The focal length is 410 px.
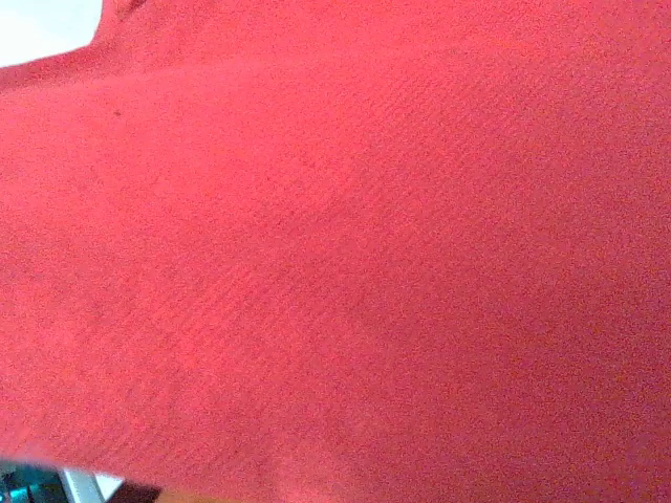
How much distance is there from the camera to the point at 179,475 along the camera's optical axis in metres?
0.06

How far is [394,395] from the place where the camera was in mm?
55

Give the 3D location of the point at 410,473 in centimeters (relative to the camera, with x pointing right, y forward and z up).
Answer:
(1.1, 5.8, -3.1)

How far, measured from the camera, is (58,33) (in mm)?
218

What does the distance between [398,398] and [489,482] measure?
1.7 cm

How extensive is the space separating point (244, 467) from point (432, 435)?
0.03m

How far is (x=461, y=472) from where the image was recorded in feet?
0.19

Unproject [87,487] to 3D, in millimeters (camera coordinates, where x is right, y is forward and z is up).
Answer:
(-123, 204, -118)

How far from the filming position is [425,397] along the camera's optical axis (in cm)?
5.4

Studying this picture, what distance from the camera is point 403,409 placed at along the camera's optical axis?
5.4cm

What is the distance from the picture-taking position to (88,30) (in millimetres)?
197

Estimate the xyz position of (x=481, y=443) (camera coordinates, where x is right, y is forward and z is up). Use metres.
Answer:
(0.018, 0.051, -0.024)

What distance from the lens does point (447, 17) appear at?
91mm

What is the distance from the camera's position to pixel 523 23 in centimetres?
8.2
